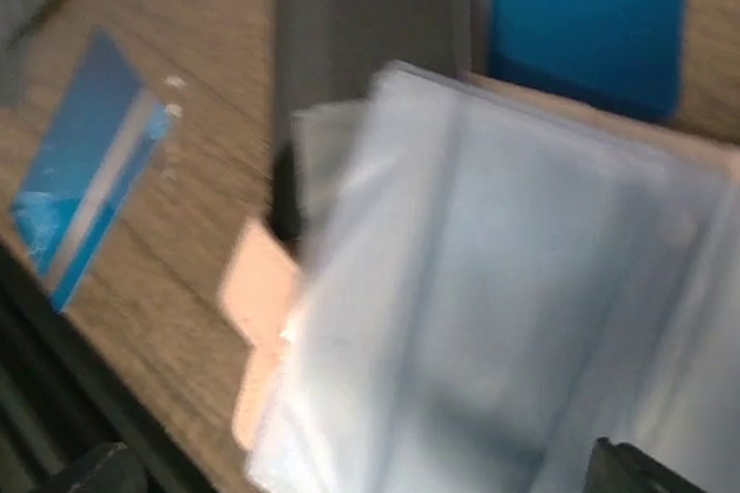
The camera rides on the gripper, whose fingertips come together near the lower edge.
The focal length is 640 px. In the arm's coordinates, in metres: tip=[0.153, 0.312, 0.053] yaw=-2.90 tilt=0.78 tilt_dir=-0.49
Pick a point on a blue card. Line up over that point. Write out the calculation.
Blue card: pixel (107, 127)
Spot straight below the gripper: (462, 442)
Gap right in the picture ≈ -0.132 m
Gap up in the picture ≈ 0.080 m
Picture right, in the arm's axes = (cos(yaw), sin(yaw)) = (cos(-2.90), sin(-2.90)) = (-0.971, -0.239)
Picture up, in the arm's axes = (-sin(yaw), cos(yaw)) = (0.239, -0.971)
Move = gap right * picture right + gap up * picture up = -0.132 * (-0.971, -0.239) + 0.080 * (0.239, -0.971) = (0.147, -0.046) m
Goal = tip + move = (0.153, 0.312) + (0.147, -0.046) = (0.300, 0.266) m
Length of the move = sqrt(0.147^2 + (-0.046)^2) = 0.154 m
Lined up before the move (within 0.02 m)? 0.154 >= 0.02, so no
